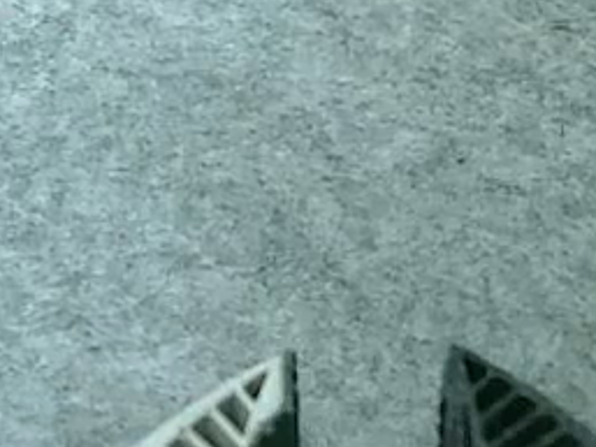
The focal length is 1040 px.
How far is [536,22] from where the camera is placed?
0.272 meters

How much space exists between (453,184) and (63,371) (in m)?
0.094

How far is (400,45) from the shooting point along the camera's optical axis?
10.35 inches

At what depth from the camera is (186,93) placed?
24.9cm

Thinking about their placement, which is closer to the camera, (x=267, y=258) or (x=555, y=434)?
(x=555, y=434)

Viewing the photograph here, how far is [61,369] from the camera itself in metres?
0.205

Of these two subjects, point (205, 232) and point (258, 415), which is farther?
point (205, 232)

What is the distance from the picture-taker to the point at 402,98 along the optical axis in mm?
252

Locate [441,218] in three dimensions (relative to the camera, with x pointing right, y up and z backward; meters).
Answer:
(0.032, 0.001, -0.231)

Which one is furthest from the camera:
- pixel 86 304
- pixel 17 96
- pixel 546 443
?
pixel 17 96

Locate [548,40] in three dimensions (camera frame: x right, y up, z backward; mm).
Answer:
(65, 48, -268)

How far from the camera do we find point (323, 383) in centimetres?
20.6

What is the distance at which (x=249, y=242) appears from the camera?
22.5cm

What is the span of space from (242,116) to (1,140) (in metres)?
0.053

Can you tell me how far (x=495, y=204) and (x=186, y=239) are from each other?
6.9 cm

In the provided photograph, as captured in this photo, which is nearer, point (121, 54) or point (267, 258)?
point (267, 258)

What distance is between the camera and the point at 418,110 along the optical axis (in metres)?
0.250

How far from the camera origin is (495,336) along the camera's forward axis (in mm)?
214

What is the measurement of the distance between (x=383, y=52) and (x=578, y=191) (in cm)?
6.1

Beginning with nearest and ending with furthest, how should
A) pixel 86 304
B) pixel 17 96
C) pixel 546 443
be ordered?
pixel 546 443, pixel 86 304, pixel 17 96

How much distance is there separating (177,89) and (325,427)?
9.2 centimetres

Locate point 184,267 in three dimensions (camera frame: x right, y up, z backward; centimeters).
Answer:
(-2.3, -0.9, -22.0)
